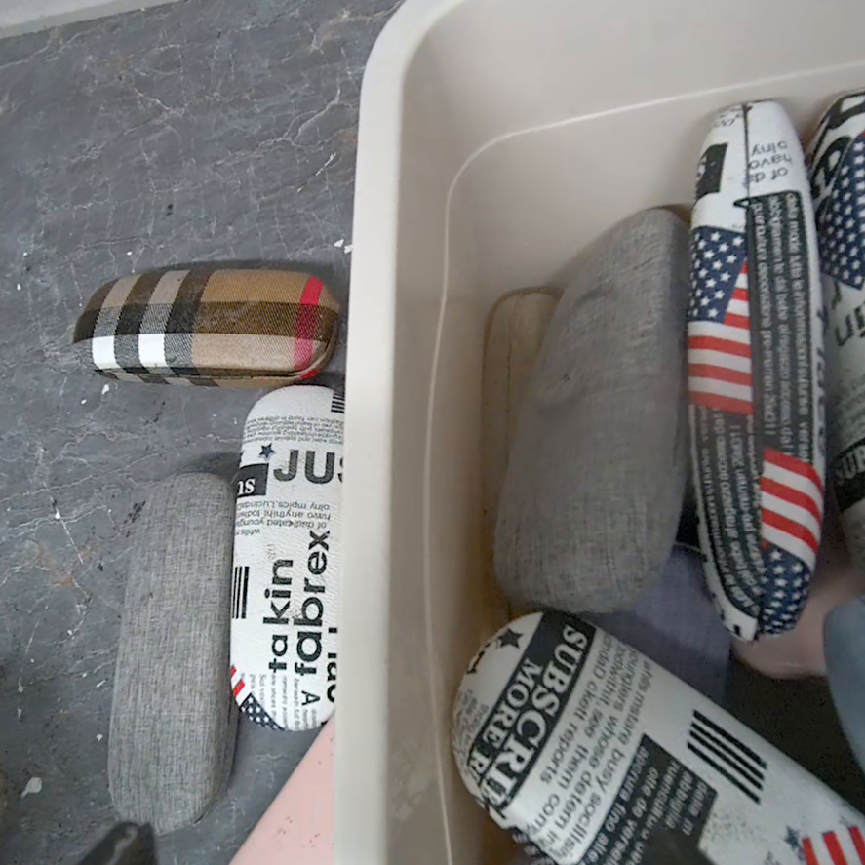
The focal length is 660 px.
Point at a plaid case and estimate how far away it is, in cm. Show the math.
Pixel: (235, 329)
Opposite edges: (205, 385), (207, 270)
Size in the image = sqrt((207 - 205)**2 + (385 - 270)**2) = 115 px
Physical size ~ 6.1 cm
Depth = focal length * physical size / size in the image = 660 * 6.1 / 115 = 35.0 cm
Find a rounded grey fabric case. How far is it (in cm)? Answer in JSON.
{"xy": [176, 719], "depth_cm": 30.7}
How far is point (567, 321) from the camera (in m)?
0.252
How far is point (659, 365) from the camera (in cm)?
20.7
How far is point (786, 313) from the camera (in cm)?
19.2
